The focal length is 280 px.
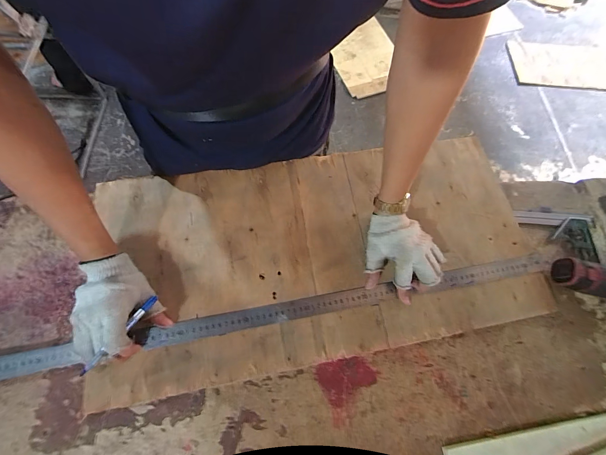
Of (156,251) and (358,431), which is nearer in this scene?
(358,431)

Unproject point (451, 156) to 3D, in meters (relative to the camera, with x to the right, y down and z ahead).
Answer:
(0.300, -0.144, 0.566)

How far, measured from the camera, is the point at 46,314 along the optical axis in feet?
1.396

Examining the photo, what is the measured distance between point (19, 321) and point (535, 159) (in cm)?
194.0

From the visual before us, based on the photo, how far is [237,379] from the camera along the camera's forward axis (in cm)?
40.6

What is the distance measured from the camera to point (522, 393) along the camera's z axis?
1.372 feet

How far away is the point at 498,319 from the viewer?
444 millimetres

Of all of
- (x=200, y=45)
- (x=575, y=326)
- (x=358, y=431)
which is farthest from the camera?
(x=575, y=326)

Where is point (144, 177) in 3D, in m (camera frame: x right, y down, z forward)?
(-0.285, -0.089, 0.502)

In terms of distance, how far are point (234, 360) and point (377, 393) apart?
218 mm

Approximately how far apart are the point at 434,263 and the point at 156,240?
45.5 centimetres

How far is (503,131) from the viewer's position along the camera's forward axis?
1.548 meters

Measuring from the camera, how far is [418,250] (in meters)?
0.441

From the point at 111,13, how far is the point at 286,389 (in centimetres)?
45.4

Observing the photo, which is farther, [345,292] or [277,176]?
[277,176]

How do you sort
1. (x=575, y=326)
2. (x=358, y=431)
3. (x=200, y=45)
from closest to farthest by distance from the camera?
(x=200, y=45) → (x=358, y=431) → (x=575, y=326)

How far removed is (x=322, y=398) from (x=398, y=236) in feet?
0.878

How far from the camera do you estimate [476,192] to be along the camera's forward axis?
537 mm

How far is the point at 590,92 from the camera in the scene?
1570mm

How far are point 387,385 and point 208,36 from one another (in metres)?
0.477

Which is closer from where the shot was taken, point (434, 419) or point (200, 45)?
point (200, 45)

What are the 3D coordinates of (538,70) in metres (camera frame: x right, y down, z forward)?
(1.365, -0.907, 1.623)

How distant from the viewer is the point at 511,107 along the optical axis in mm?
1561
